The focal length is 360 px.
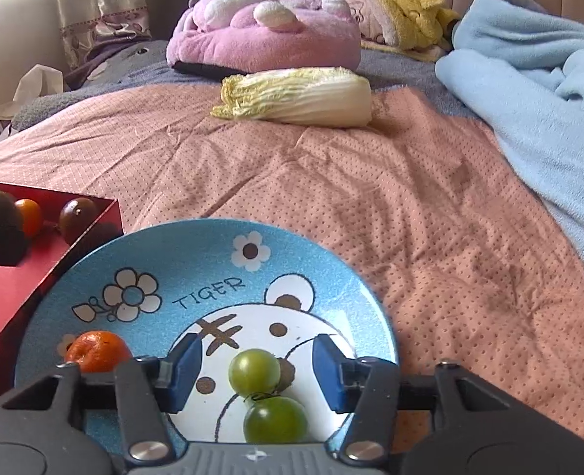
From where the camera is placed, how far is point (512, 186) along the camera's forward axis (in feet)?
1.183

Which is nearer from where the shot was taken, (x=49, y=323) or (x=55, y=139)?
(x=49, y=323)

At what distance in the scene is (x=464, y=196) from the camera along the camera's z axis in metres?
0.352

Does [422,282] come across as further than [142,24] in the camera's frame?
No

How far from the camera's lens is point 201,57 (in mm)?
568

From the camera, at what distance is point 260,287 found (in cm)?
24.0

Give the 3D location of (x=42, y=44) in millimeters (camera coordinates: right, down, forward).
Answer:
(-1033, -852, 1121)

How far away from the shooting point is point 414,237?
0.940 feet

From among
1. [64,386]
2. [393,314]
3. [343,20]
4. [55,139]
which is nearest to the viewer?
[64,386]

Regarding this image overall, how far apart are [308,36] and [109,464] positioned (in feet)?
1.908

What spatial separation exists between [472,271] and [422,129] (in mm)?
233

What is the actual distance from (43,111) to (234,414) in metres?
0.938

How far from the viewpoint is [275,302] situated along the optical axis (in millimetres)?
231

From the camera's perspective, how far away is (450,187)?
355 mm

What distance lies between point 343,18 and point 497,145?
1.244 feet

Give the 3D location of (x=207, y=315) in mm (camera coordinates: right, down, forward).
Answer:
(-52, 49, 220)

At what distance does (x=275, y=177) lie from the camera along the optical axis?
34.3cm
